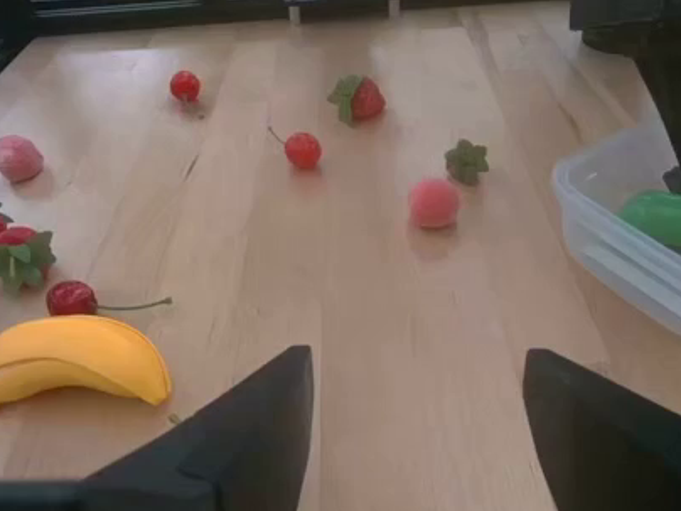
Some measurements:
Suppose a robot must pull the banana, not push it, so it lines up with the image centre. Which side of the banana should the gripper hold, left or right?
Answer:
Right.
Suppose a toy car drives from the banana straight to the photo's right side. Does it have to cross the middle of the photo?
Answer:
Yes.
